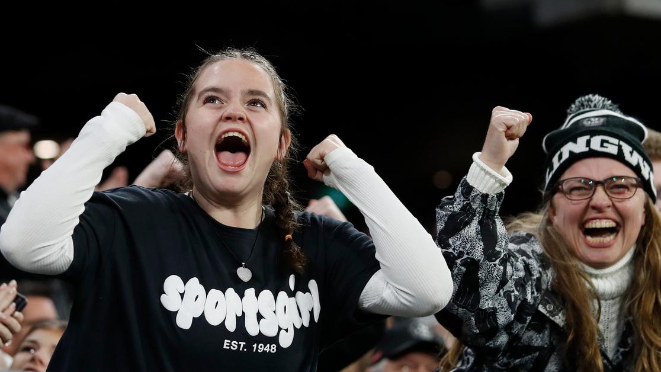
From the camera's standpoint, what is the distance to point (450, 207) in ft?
14.1

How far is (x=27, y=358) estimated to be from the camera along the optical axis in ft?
19.8

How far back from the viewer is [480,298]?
4271mm

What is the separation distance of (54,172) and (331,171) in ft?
3.21

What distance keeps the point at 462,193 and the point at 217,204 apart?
63 centimetres

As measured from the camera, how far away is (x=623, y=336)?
4.72 meters

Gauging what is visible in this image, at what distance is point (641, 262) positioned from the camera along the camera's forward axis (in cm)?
484

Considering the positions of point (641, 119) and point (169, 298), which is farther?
point (641, 119)

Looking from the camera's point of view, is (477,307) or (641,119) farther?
(641,119)

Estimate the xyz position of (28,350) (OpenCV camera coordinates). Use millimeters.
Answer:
(-1055, 573, 6093)

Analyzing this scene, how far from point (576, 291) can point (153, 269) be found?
4.55 feet

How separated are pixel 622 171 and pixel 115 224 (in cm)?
168

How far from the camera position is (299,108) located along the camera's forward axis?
4.95 metres

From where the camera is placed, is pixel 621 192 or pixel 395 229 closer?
pixel 395 229

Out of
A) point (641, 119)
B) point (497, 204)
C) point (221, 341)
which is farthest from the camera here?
point (641, 119)

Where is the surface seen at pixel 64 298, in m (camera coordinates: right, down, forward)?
(-1.39, 0.59, 9.17)

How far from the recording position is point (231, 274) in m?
3.79

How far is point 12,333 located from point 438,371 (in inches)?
49.6

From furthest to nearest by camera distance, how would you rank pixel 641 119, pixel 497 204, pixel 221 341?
pixel 641 119
pixel 497 204
pixel 221 341

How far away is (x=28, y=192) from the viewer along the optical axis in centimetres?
332

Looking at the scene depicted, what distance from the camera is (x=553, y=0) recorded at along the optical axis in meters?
18.7

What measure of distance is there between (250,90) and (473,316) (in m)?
0.79

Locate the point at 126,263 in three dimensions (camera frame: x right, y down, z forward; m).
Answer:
(-0.42, 0.16, 3.62)
